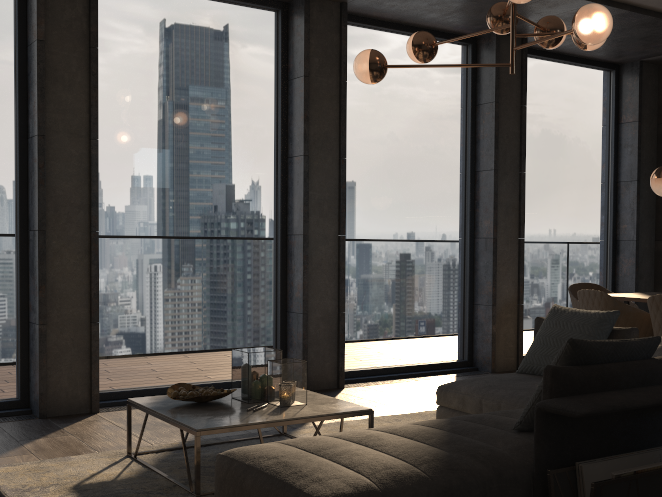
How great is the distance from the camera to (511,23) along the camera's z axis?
4710 mm

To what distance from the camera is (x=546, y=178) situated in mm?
8461

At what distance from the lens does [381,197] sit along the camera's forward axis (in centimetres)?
747

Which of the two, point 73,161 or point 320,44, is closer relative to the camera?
point 73,161

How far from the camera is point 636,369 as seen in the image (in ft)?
11.1

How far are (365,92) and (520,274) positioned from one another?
7.07ft

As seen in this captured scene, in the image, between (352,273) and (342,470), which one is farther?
(352,273)

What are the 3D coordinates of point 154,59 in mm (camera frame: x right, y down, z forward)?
(-1249, -1343, 6460)

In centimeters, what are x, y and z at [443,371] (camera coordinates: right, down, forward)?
(99, 108, 768)

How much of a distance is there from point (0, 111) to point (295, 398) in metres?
2.96

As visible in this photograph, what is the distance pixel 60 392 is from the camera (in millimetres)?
5867

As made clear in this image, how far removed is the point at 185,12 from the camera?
21.6 ft

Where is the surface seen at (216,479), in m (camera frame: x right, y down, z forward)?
(-0.43, 0.88, 3.36)

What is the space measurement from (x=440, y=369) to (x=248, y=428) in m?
4.00

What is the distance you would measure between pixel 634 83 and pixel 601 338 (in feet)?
15.6

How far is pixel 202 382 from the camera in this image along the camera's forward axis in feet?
21.8

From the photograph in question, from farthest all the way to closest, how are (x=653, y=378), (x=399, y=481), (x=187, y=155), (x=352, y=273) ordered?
(x=352, y=273) > (x=187, y=155) > (x=653, y=378) > (x=399, y=481)

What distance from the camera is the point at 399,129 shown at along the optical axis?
7562mm

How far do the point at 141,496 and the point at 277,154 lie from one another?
11.8ft

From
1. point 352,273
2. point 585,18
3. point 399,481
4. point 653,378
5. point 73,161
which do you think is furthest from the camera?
point 352,273

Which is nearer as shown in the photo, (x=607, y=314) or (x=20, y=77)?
(x=607, y=314)

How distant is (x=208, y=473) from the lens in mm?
4290

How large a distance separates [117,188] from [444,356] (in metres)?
3.23
